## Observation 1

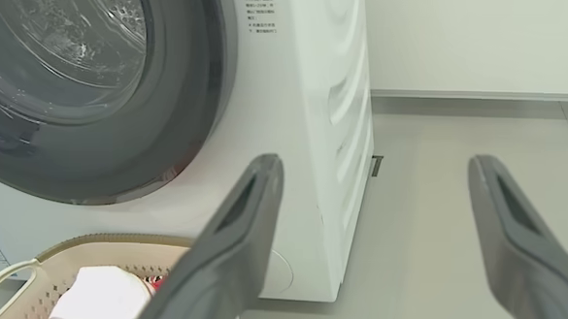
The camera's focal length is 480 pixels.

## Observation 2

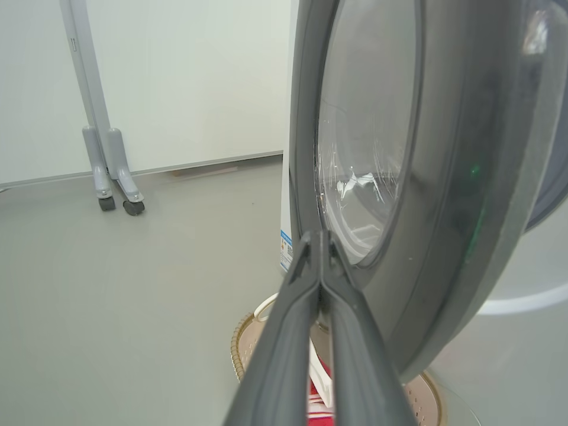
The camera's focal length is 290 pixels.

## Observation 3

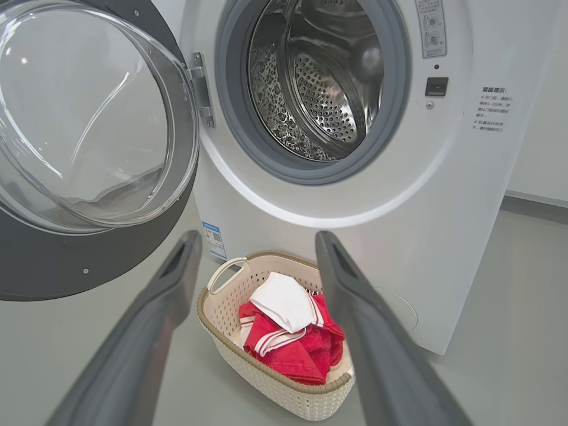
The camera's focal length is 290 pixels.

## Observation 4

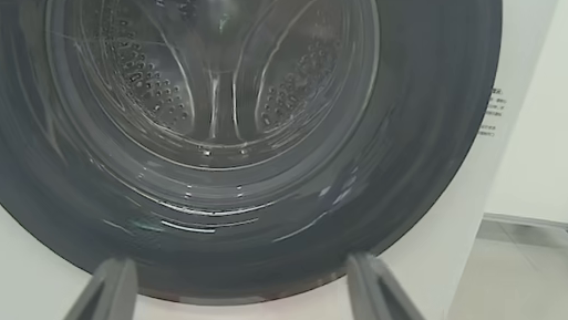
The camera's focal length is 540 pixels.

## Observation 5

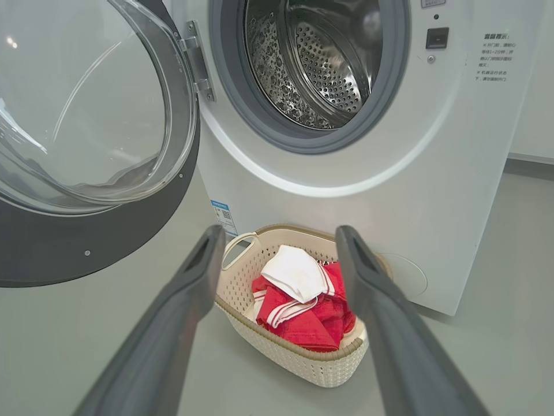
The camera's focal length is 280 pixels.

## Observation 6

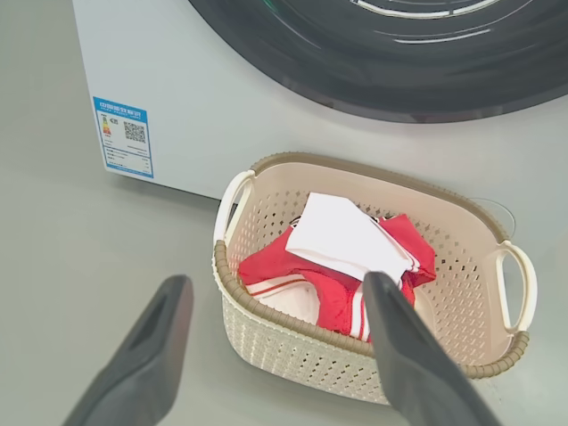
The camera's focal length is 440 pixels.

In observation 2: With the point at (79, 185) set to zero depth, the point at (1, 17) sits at -345 mm.
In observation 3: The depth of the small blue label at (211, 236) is 760 mm.
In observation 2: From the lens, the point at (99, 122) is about 951 mm away.
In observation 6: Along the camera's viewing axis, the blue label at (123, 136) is 518 mm out.
